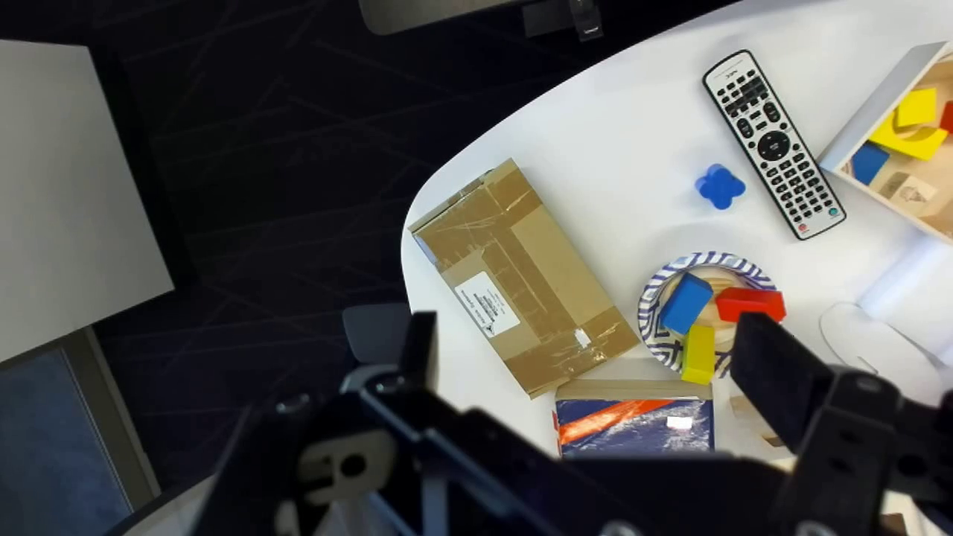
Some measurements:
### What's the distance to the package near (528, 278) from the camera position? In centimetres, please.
About 62 centimetres.

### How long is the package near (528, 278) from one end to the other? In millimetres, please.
About 257 millimetres.

